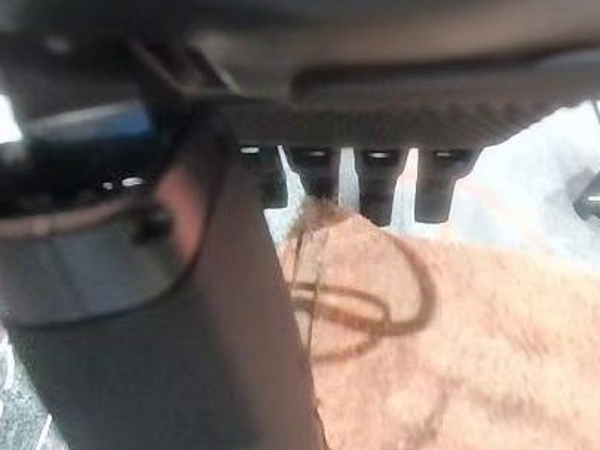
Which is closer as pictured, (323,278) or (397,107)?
(397,107)

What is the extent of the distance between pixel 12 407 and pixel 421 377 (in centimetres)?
14.1

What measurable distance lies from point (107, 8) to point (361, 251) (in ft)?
0.513

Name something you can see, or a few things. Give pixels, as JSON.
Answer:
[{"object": "brown cloth", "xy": [523, 434]}]

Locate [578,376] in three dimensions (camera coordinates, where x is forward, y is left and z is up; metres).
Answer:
(0.169, -0.115, -0.062)

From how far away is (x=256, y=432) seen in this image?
0.064 m

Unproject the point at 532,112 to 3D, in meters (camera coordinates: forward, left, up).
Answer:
(0.067, -0.036, 0.017)

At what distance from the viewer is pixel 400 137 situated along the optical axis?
0.268ft

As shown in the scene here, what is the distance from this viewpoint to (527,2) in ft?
0.170

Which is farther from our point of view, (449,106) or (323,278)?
(323,278)

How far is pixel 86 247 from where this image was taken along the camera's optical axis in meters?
0.049

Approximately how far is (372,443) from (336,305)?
0.054 meters

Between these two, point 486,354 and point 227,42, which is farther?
point 486,354

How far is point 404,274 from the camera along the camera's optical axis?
0.192m

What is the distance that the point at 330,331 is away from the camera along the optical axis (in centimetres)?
17.1

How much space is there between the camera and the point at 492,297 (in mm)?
191

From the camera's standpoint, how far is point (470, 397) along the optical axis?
15.9 cm

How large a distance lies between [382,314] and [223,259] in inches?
5.18
